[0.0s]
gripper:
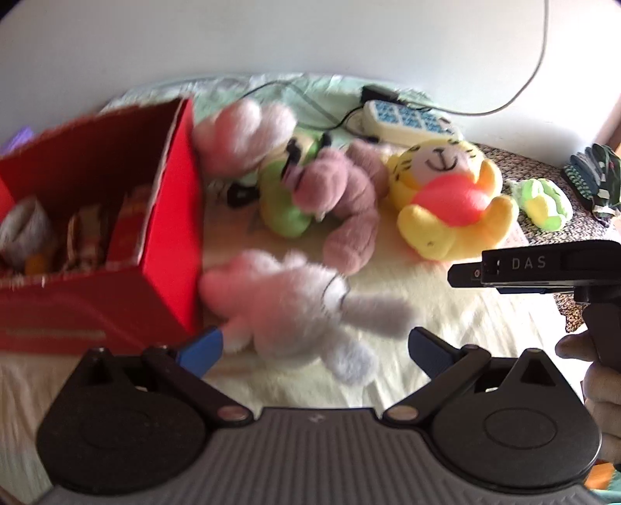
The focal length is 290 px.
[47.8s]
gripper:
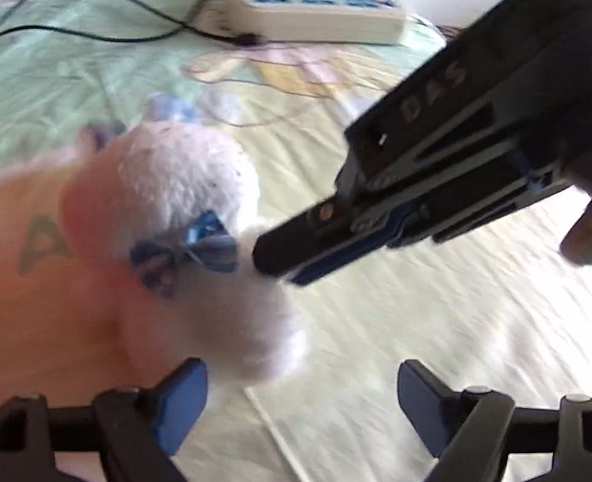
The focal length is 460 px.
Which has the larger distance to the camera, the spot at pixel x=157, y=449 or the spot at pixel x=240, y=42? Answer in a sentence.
In terms of distance to the camera, between the spot at pixel x=157, y=449 and the spot at pixel x=240, y=42 the larger belongs to the spot at pixel x=240, y=42.
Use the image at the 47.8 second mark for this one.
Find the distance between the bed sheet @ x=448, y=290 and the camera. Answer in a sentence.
The bed sheet @ x=448, y=290 lies at roughly 244 mm from the camera.
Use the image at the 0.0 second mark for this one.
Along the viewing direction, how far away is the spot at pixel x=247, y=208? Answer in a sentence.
Along the camera's viewing axis, the spot at pixel x=247, y=208 is 323 mm out.
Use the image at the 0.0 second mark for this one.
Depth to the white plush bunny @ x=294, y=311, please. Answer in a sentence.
The estimated depth of the white plush bunny @ x=294, y=311 from the camera is 186 mm.
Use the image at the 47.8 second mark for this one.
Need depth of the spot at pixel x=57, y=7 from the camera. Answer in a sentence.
From the lens, the spot at pixel x=57, y=7 is about 393 mm away.
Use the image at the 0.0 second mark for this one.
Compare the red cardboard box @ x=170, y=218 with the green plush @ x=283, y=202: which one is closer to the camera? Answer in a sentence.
Between the green plush @ x=283, y=202 and the red cardboard box @ x=170, y=218, the nearer to the camera turns out to be the red cardboard box.
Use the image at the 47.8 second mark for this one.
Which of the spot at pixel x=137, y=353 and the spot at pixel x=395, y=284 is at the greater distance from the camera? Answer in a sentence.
Comparing how far the spot at pixel x=137, y=353 and the spot at pixel x=395, y=284 are from the camera, the farther is the spot at pixel x=395, y=284.
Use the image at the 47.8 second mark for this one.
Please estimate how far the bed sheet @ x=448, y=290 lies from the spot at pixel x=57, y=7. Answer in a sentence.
The spot at pixel x=57, y=7 lies at a distance from the bed sheet @ x=448, y=290 of about 459 mm.
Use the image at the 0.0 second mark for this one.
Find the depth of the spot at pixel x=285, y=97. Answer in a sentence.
The camera sees the spot at pixel x=285, y=97 at a depth of 491 mm.
